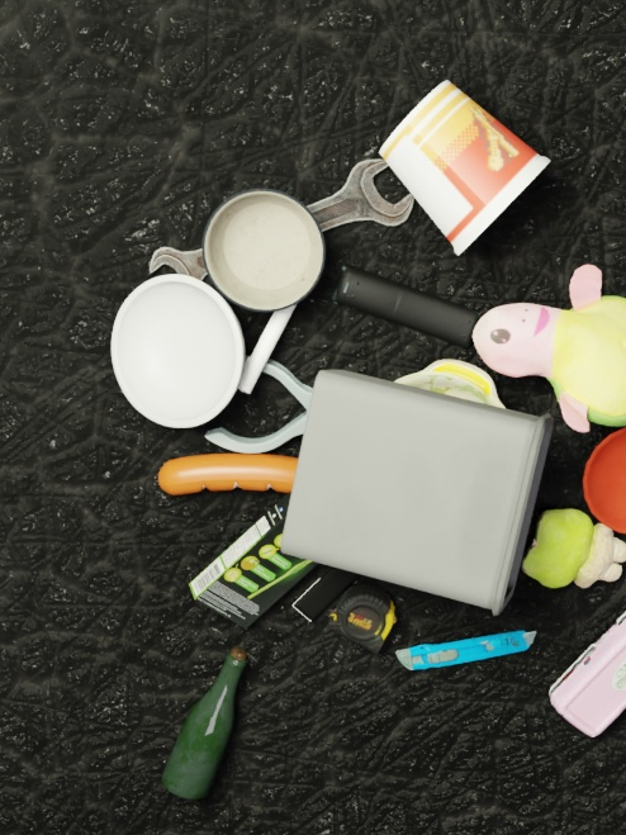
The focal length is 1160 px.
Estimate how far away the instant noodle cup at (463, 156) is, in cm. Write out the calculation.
Endpoints: (409, 112), (507, 209)
Real size ≈ 13.1 cm
Size in pixels = √((507 − 409)² + (209 − 112)²) = 138 px
Depth = focal length × real size / size in pixels = 1160 × 13.1 / 138 = 110.1 cm
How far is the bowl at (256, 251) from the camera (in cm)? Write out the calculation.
Endpoints: (202, 248), (324, 248)
Real size ≈ 11.9 cm
Size in pixels = 324 − 202 = 122 px
Depth = focal length × real size / size in pixels = 1160 × 11.9 / 122 = 113.1 cm
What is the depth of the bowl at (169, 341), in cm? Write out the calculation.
Endpoints: (177, 273), (177, 428)
Real size ≈ 15.4 cm
Size in pixels = 428 − 273 = 155 px
Depth = focal length × real size / size in pixels = 1160 × 15.4 / 155 = 115.3 cm
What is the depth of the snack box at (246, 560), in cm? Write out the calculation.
Endpoints: (192, 597), (286, 511)
Real size ≈ 13.4 cm
Size in pixels = √((286 − 192)² + (597 − 511)²) = 127 px
Depth = focal length × real size / size in pixels = 1160 × 13.4 / 127 = 122.4 cm
